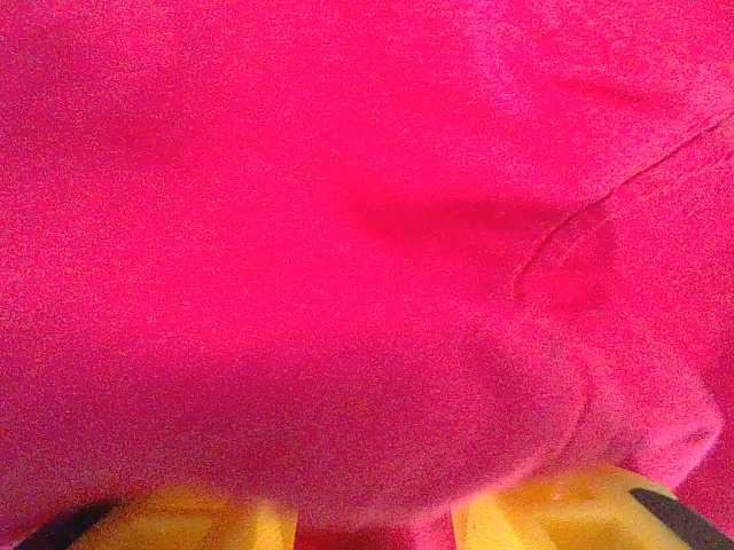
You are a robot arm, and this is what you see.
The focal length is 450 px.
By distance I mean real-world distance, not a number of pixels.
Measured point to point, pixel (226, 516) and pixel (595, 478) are 5.4 centimetres apart.
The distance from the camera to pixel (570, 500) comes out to 6.3 centimetres.
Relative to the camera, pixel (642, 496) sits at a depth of 6.2 centimetres.
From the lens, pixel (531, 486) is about 7.1 centimetres away.
